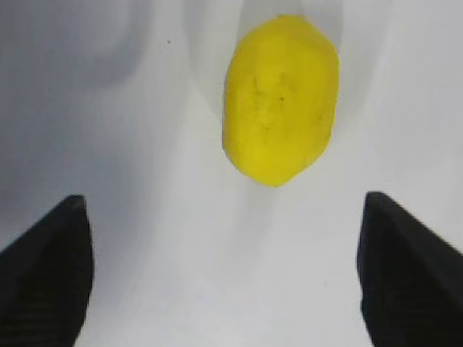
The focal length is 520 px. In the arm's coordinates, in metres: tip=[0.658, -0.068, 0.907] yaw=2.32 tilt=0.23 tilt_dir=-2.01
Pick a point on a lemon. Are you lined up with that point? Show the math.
Lemon: pixel (281, 98)
Where the gripper would land: (236, 141)
Gap right in the picture: about 0.017 m
Gap up in the picture: about 0.017 m
Picture right, in the arm's axes = (cos(yaw), sin(yaw)) = (cos(2.32), sin(2.32)) = (-0.681, 0.732)
Picture up, in the arm's axes = (-sin(yaw), cos(yaw)) = (-0.732, -0.681)
Move = gap right * picture right + gap up * picture up = 0.017 * (-0.681, 0.732) + 0.017 * (-0.732, -0.681) = (-0.024, 0.001) m
Goal = tip + move = (0.658, -0.068) + (-0.024, 0.001) = (0.634, -0.067) m
Distance to move = sqrt((-0.024)^2 + 0.001^2) = 0.024 m
Lined up (within 0.02 m)? 0.024 >= 0.02, so no
